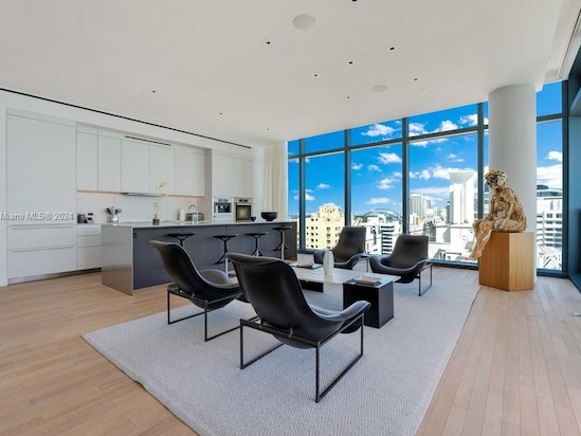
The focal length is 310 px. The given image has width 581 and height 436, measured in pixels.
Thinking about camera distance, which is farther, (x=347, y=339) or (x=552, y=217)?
(x=552, y=217)

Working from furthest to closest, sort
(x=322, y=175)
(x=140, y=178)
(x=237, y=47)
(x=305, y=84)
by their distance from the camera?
(x=322, y=175) → (x=140, y=178) → (x=305, y=84) → (x=237, y=47)

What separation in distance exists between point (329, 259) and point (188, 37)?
2.96 metres

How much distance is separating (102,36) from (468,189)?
636 centimetres

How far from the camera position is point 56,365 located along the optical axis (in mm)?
2254

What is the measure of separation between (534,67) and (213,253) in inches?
219

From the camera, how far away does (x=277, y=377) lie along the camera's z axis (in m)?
2.12

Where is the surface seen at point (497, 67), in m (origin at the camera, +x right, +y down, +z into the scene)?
(2.79, -2.04, 4.22)

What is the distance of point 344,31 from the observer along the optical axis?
129 inches

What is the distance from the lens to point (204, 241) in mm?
5344

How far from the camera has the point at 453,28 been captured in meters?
3.27

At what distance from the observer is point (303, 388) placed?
6.48ft

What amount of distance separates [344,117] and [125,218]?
16.8ft

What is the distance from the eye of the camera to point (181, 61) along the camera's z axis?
12.7 ft

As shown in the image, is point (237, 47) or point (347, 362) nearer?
point (347, 362)

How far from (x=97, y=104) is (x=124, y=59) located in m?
2.04

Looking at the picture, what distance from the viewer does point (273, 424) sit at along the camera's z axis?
1639 mm

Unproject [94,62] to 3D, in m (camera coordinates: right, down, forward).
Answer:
(-2.52, -1.99, 3.84)

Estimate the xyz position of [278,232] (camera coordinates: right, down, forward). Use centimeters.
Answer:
(-28, 32, 699)

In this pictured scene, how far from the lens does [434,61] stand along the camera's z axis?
4015mm

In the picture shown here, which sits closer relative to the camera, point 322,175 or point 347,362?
point 347,362

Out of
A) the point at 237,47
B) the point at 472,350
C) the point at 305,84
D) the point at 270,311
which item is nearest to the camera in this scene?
the point at 270,311

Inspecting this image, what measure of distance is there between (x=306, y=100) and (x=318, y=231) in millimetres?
3872
